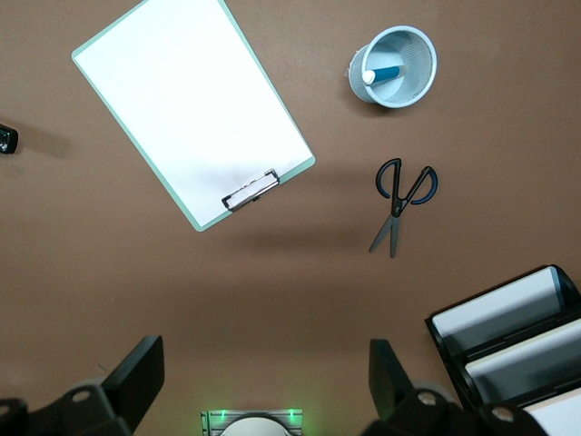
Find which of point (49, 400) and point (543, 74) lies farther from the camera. point (49, 400)
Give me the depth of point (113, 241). 22 inches
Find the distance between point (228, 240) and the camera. 23 inches
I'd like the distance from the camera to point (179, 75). 20 inches
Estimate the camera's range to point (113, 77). 20 inches
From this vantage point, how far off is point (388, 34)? 16 inches
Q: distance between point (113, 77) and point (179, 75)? 4 inches
